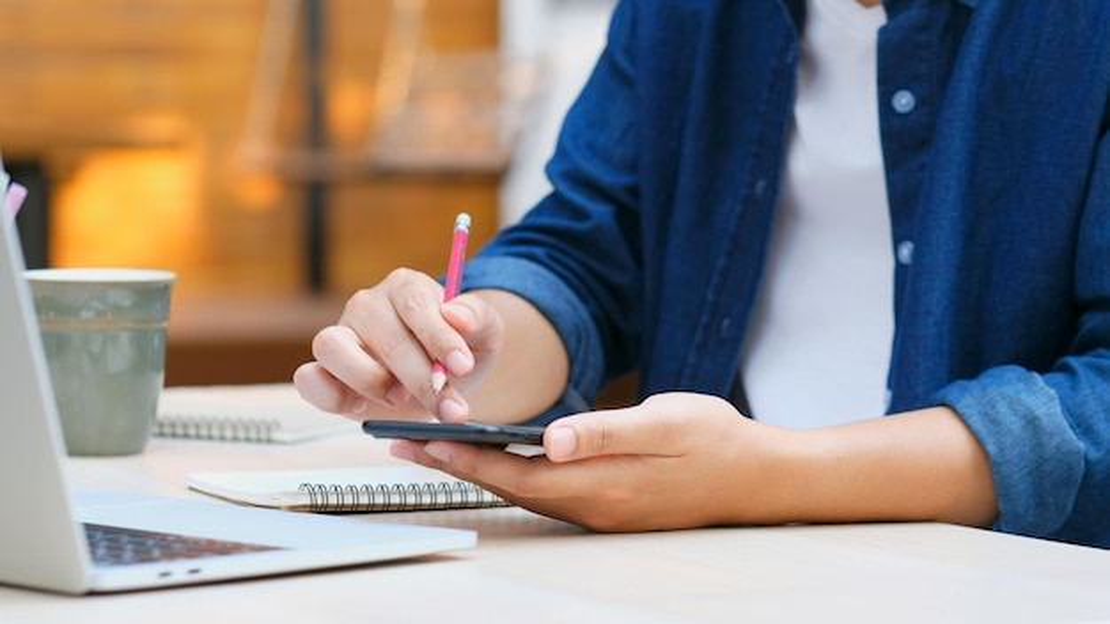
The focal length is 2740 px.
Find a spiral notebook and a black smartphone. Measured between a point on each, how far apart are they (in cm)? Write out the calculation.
Spiral notebook: at (346, 488), depth ≈ 153.0 cm
Black smartphone: at (456, 431), depth ≈ 144.3 cm
Offset in the image plane ≈ 7.4 cm
Depth offset = 153.0 - 144.3 = 8.7 cm
Distance = sqrt(offset in the image plane^2 + depth offset^2) = sqrt(7.4^2 + 8.7^2) = 11.4 cm
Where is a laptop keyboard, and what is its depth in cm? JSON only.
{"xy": [155, 546], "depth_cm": 133.7}
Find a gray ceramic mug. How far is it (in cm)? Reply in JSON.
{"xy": [103, 353], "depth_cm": 177.6}
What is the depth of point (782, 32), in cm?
206.4
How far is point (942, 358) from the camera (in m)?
1.915
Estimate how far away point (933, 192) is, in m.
1.918
